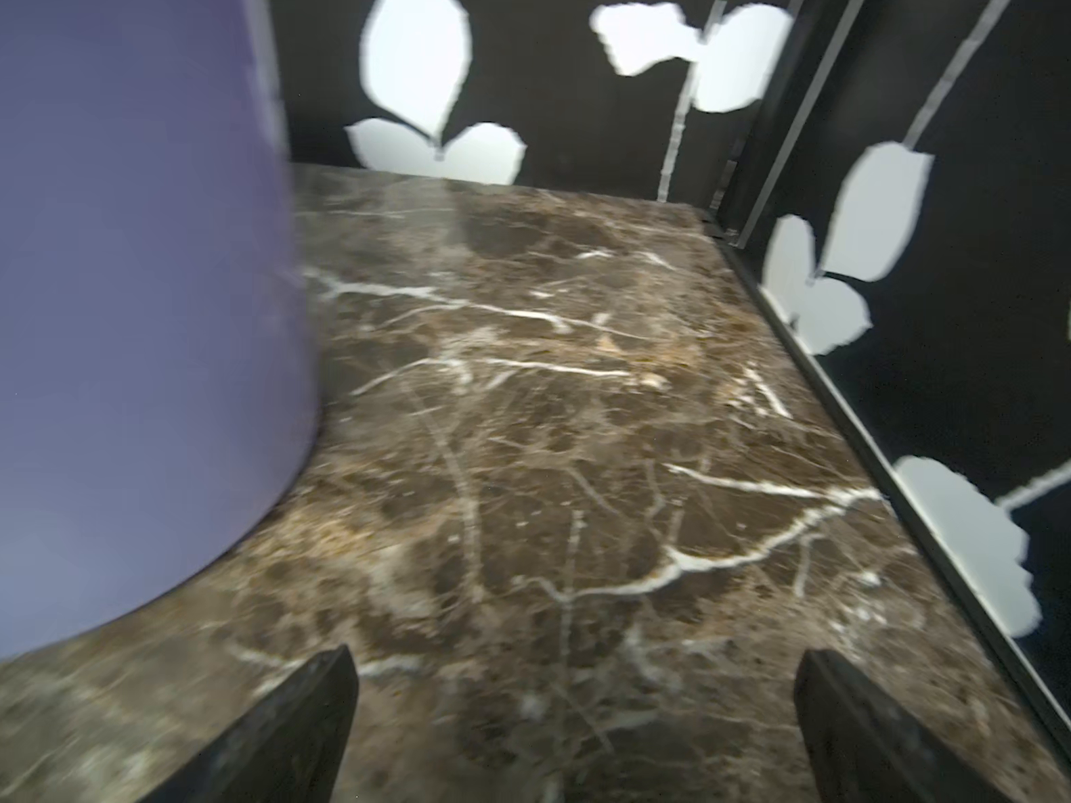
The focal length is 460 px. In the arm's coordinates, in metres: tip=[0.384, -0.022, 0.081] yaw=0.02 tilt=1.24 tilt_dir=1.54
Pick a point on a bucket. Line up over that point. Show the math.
Bucket: pixel (103, 308)
Spot straight below the gripper: (538, 744)
Offset right in the image ≈ -0.103 m
Offset up in the image ≈ 0.047 m
Image right, in the arm's axes = (cos(yaw), sin(yaw)) = (cos(0.02), sin(0.02)) = (1.000, 0.020)
Image up, in the arm's axes = (-sin(yaw), cos(yaw)) = (-0.020, 1.000)
Move = offset right · image right + offset up · image up = -0.103 · (1.000, 0.020) + 0.047 · (-0.020, 1.000) = (-0.104, 0.045) m
New position = tip + move = (0.384, -0.022) + (-0.104, 0.045) = (0.280, 0.023) m
Distance to move = √((-0.104)² + 0.045²) = 0.113 m
Lined up before moving (within 0.02 m)? 0.113 ≥ 0.02, so no
